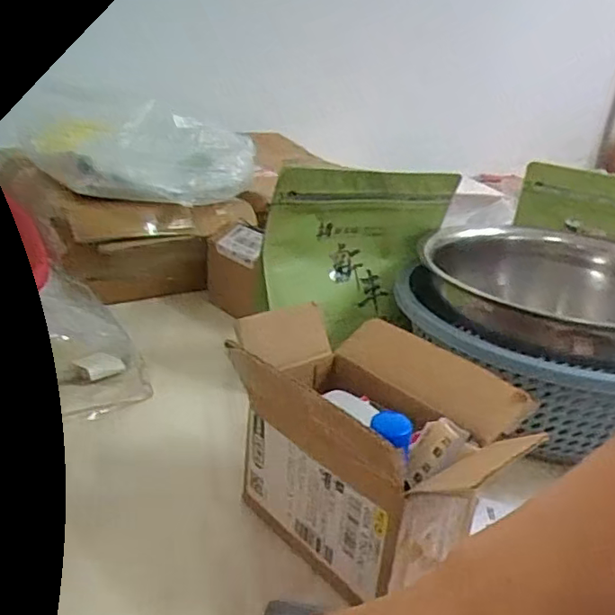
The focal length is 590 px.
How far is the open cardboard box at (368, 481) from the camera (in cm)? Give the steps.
Edges: (238, 320), (469, 530)
True span ≈ 22.3 cm
Span in pixels = √((469 - 238)² + (530 - 320)²) = 312 px
Distance = focal length × true span / span in pixels = 590 × 22.3 / 312 = 42.2 cm
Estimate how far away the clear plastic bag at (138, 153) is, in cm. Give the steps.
Edges: (21, 141), (254, 163)
True span ≈ 28.8 cm
Span in pixels = √((254 - 21)² + (163 - 141)²) = 234 px
Distance = focal length × true span / span in pixels = 590 × 28.8 / 234 = 72.6 cm
